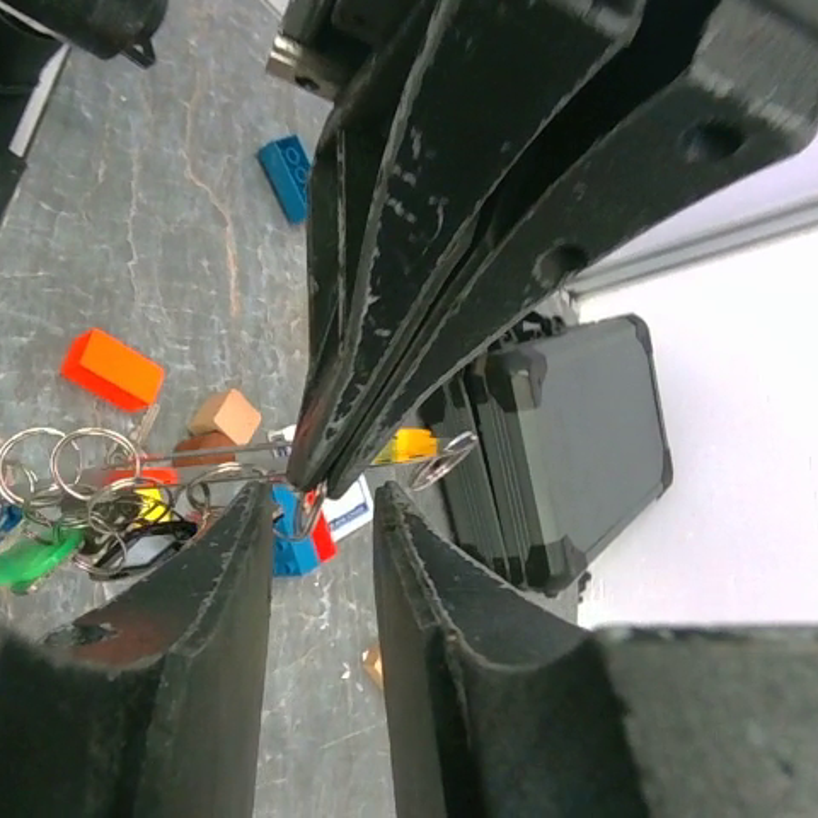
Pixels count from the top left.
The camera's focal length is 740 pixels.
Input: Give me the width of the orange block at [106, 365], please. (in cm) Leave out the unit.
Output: 3.2
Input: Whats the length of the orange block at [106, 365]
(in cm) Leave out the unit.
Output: 5.5
